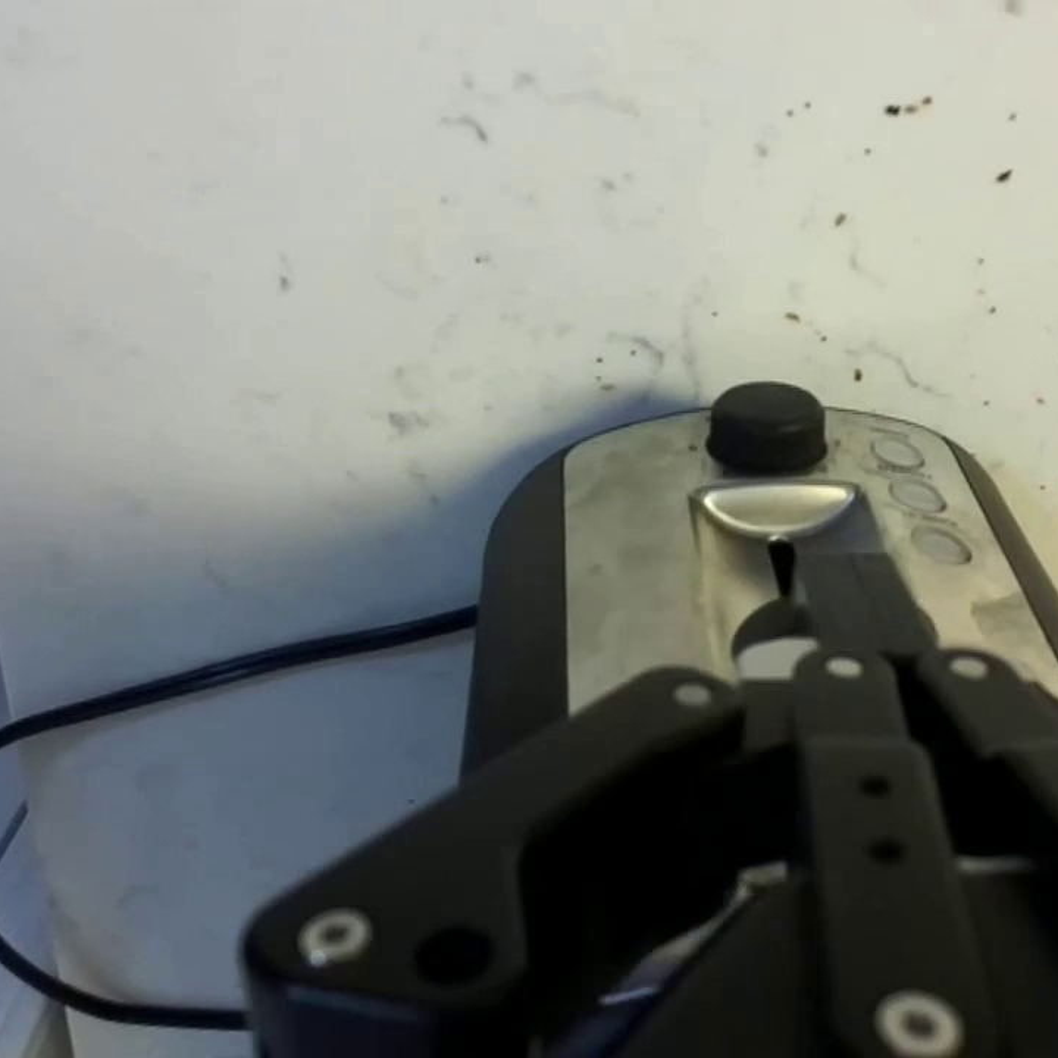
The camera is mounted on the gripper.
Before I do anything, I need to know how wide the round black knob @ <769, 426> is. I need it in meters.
Around 0.03 meters.
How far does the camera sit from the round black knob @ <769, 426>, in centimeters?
Around 25 centimeters.
